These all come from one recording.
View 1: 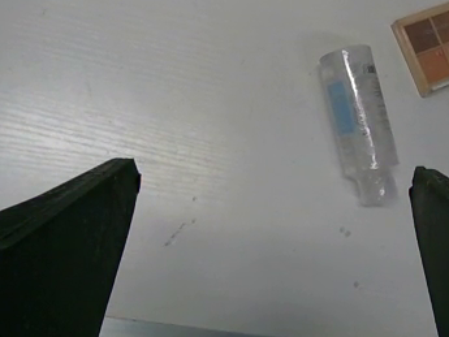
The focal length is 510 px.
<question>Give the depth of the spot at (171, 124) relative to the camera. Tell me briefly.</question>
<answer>The depth of the spot at (171, 124) is 388 mm.</answer>
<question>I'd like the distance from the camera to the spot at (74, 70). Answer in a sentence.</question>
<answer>The distance between the camera and the spot at (74, 70) comes out to 386 mm.</answer>
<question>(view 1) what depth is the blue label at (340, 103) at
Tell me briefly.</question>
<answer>The blue label at (340, 103) sits 371 mm from the camera.</answer>
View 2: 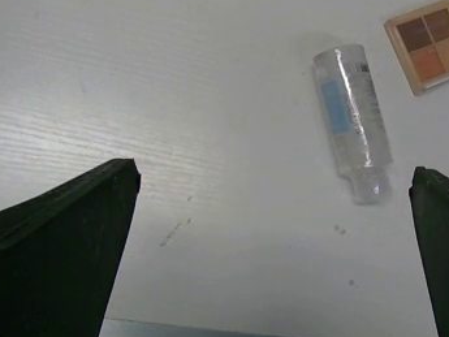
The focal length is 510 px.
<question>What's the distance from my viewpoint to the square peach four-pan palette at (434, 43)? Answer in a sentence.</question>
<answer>The estimated depth of the square peach four-pan palette at (434, 43) from the camera is 407 mm.</answer>
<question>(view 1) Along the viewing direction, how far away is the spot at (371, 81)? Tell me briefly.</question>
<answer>The depth of the spot at (371, 81) is 365 mm.</answer>
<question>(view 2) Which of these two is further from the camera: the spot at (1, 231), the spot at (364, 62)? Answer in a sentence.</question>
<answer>As for the spot at (1, 231) and the spot at (364, 62), the farther away is the spot at (364, 62).</answer>
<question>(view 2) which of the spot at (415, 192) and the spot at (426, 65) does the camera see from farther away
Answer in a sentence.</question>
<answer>Given the spot at (415, 192) and the spot at (426, 65), the farther one from the lens is the spot at (426, 65).</answer>
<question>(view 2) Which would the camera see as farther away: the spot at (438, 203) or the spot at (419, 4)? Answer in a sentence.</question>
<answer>Between the spot at (438, 203) and the spot at (419, 4), the one lying at greater depth is the spot at (419, 4).</answer>
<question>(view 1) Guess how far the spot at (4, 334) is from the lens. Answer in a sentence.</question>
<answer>Measured from the camera, the spot at (4, 334) is 92 mm away.</answer>
